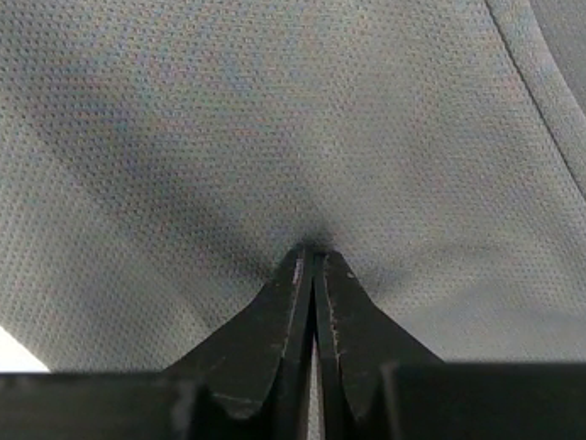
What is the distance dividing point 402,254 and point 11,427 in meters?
0.123

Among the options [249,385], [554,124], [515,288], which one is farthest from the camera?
[515,288]

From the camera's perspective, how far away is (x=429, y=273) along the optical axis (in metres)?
0.155

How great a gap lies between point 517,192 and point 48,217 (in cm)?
9.6

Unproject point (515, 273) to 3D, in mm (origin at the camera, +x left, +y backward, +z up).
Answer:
(-53, -158, -13)

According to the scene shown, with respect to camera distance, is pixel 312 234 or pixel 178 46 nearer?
pixel 178 46

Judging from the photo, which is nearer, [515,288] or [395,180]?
[395,180]

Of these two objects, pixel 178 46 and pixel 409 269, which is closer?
pixel 178 46

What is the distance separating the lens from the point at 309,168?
132 mm

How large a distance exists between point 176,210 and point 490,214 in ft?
0.223

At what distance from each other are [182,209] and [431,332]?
0.072 meters

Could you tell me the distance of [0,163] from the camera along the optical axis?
11.6cm

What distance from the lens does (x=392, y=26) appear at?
121 millimetres

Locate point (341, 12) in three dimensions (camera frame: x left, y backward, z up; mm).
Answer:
(-9, -118, 37)

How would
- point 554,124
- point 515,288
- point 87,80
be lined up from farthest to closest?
1. point 515,288
2. point 554,124
3. point 87,80

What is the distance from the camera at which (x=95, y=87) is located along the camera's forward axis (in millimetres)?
116

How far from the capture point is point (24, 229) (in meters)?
0.123

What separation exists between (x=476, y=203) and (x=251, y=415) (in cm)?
11.3

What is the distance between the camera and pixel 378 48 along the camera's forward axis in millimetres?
123

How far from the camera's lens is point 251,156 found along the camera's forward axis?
12.8 centimetres

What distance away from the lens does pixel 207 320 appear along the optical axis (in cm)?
14.6

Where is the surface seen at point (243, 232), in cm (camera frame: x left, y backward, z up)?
(1.0, -13.7, -0.2)
